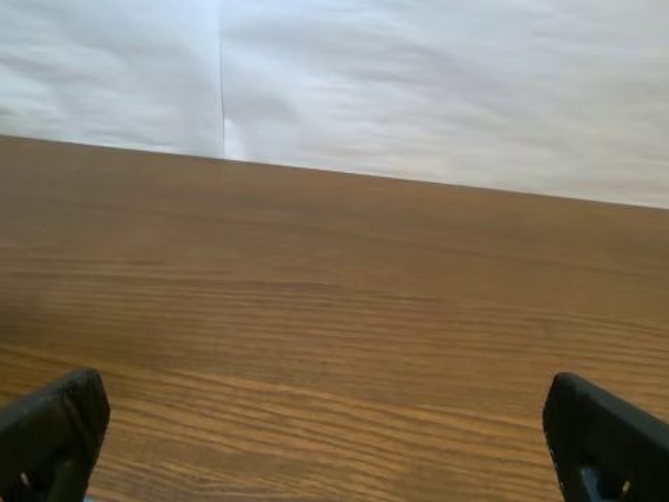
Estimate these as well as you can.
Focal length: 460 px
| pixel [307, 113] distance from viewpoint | 59 centimeters |
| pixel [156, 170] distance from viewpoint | 59 centimeters |
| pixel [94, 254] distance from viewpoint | 42 centimeters |
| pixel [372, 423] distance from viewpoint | 29 centimeters |
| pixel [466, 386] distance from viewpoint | 32 centimeters |
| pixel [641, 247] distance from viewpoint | 51 centimeters |
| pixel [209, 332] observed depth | 35 centimeters |
